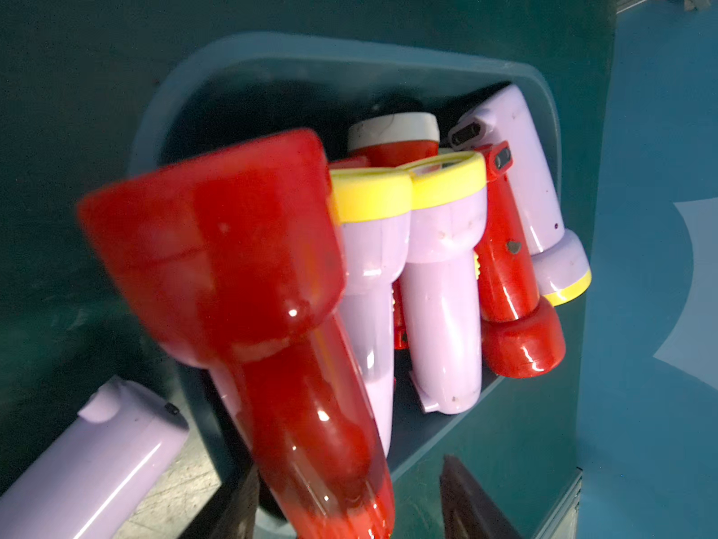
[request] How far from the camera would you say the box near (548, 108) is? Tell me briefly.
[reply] Looks like 0.186m.
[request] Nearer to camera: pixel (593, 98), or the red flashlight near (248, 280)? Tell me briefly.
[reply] Going with the red flashlight near (248, 280).
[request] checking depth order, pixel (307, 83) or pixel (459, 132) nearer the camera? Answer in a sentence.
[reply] Pixel (307, 83) sits closer.
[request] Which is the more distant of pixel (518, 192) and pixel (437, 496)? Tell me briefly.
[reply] Probably pixel (437, 496).
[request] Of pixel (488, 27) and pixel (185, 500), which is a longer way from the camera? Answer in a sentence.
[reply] I'd go with pixel (488, 27).
